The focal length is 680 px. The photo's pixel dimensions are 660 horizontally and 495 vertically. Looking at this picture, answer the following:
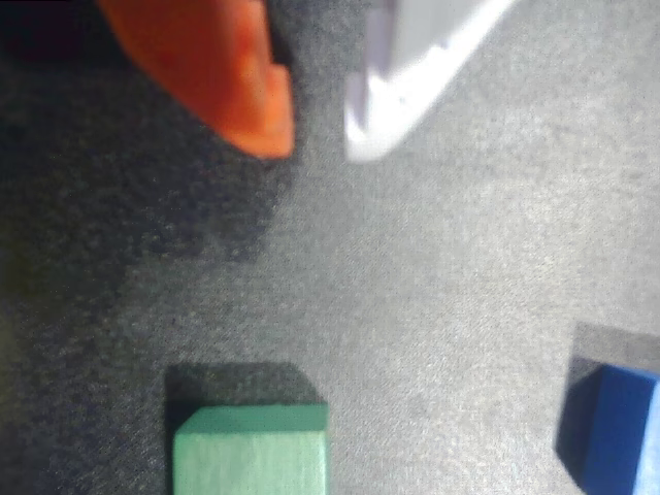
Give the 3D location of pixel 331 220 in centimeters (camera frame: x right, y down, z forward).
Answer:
(-0.5, -0.6, 16.2)

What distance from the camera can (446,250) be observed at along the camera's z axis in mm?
167

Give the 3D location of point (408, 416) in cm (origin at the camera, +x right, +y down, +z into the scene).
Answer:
(1.4, 4.2, 16.5)

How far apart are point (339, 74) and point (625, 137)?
0.078 m

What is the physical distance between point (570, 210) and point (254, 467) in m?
0.101

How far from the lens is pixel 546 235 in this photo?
6.76 inches

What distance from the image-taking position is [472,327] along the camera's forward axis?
0.168 meters

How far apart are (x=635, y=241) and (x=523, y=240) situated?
0.033 m

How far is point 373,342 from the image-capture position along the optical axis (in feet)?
0.536

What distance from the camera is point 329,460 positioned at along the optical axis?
0.163 m

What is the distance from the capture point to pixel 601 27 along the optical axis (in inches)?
6.86

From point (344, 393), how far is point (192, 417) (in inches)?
1.46

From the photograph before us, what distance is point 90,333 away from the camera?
0.153m

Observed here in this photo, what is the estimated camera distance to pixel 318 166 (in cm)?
16.2

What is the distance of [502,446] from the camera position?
17.1 centimetres

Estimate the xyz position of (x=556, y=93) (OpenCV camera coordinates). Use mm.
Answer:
(52, -39, 172)

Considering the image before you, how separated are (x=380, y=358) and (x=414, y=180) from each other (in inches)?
1.73

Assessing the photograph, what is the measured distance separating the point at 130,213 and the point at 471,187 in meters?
0.082
